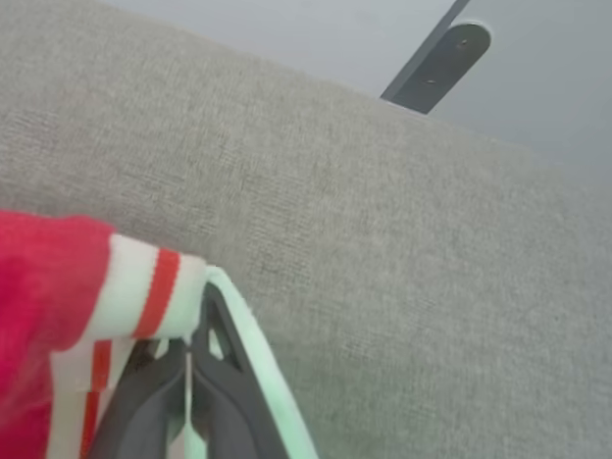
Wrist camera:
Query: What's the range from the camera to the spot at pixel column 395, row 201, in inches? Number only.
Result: 8.5
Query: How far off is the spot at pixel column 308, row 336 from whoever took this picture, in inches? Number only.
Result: 6.7
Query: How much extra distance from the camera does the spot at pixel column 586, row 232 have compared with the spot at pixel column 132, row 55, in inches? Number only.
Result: 2.2
